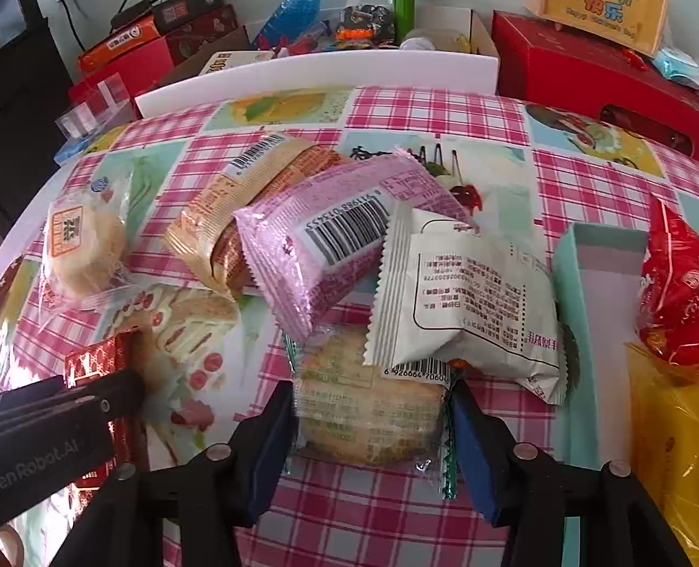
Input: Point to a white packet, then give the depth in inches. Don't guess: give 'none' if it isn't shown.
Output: 471,308, 4.0 inches
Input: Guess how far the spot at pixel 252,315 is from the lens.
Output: 5.9 inches.
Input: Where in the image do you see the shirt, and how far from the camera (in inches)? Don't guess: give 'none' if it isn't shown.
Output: none
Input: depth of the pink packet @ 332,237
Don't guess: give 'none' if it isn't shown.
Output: 4.6 inches.
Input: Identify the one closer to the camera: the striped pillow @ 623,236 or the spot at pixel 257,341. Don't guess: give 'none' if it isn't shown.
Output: none
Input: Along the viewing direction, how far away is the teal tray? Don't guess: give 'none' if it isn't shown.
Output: 3.9 inches.
